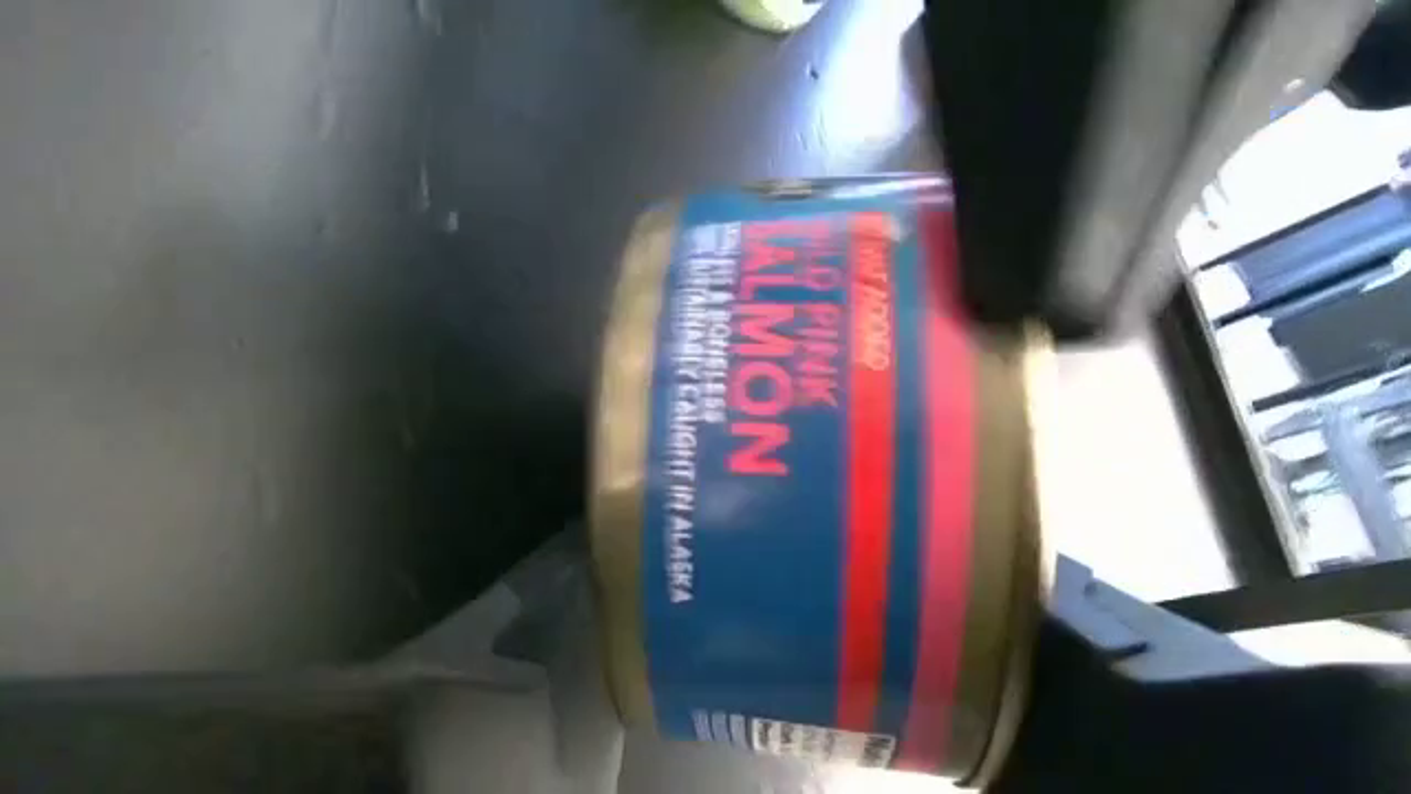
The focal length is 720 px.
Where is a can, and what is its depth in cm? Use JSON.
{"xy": [821, 565], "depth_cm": 6.8}
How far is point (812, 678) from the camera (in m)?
0.072
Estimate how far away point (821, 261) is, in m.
0.077
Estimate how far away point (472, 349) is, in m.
0.130
